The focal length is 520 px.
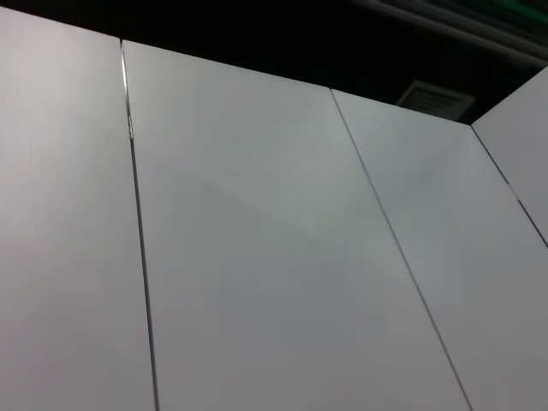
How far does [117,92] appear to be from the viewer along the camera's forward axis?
25.84 inches

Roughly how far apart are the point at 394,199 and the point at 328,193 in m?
0.130

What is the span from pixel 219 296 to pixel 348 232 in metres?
0.230

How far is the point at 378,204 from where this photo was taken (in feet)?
2.523

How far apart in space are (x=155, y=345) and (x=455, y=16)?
5.443 feet

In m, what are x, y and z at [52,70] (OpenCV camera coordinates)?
(-0.257, -0.164, 0.629)

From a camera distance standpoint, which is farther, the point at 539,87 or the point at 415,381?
the point at 539,87

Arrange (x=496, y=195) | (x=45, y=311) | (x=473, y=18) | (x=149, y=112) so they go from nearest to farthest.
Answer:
(x=45, y=311) < (x=149, y=112) < (x=496, y=195) < (x=473, y=18)

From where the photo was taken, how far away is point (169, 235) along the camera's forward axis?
55.3 cm

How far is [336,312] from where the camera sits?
59.3 cm

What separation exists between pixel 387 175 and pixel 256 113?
234mm

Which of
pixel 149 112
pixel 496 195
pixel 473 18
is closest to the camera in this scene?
pixel 149 112

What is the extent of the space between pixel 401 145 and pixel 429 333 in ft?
1.251

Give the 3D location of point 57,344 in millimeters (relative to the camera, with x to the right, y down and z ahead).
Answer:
(-174, 113, 435)

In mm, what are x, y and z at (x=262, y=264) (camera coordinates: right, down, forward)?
(-7, 64, 587)

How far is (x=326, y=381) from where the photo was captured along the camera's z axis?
528 mm

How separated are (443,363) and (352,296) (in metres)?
0.133

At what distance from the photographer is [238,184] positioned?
651 millimetres

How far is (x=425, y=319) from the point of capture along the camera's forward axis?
65.7cm

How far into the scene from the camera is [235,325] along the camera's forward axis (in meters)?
0.521

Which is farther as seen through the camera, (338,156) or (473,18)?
(473,18)

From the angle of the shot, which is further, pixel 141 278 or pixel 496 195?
pixel 496 195

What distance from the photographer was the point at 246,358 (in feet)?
1.651
